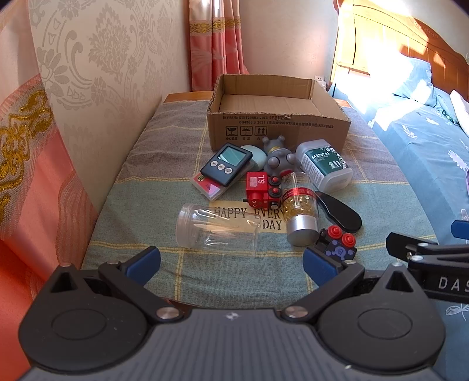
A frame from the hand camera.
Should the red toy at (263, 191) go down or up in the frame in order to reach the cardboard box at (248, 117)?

Up.

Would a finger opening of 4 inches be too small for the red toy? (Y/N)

N.

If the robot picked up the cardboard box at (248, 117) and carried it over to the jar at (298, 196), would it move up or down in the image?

Down.

